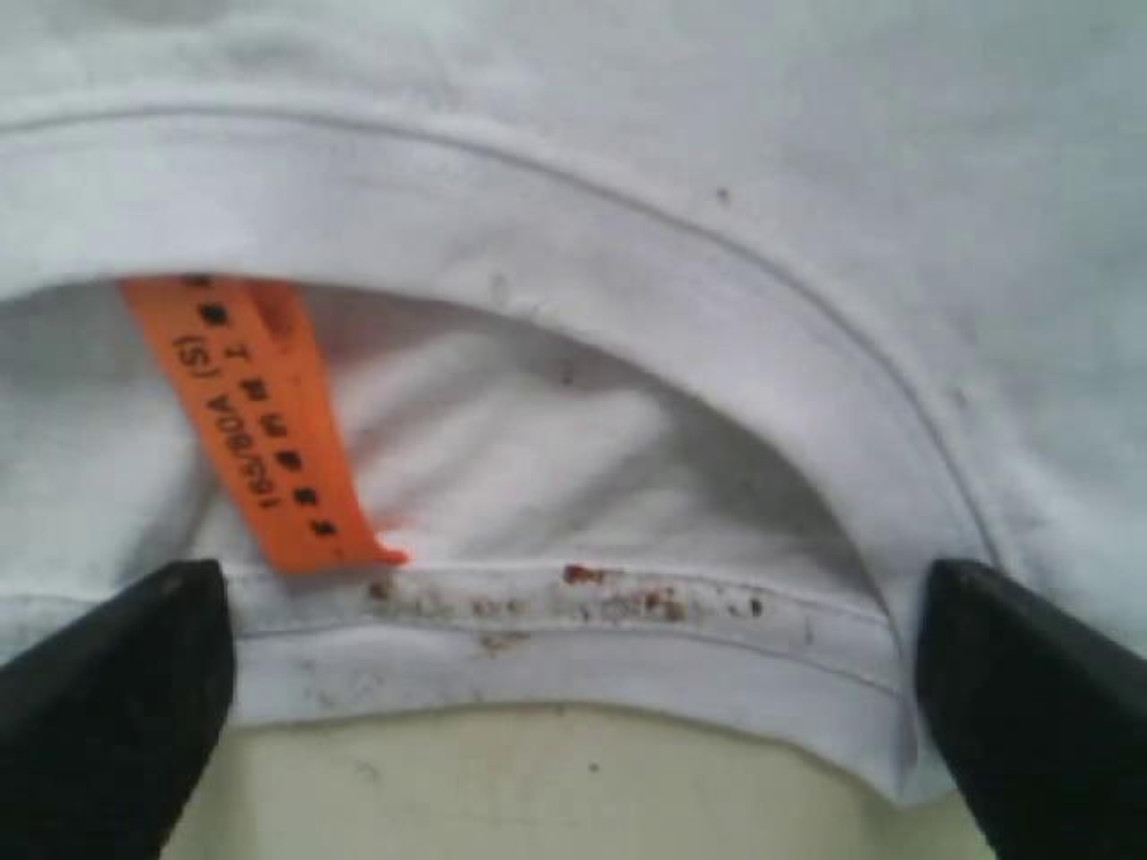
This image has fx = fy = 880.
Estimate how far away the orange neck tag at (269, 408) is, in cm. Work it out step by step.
Physical size ≈ 4.0 cm
Edge pixels: (201, 277), (352, 566)
Apparent size = √((352 − 201)² + (566 − 277)²) = 326 px
Depth = focal length × physical size / apparent size = 880 × 4.0 / 326 = 10.8 cm
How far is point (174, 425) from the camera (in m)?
0.109
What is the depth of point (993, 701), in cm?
10.2
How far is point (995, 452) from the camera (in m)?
0.116
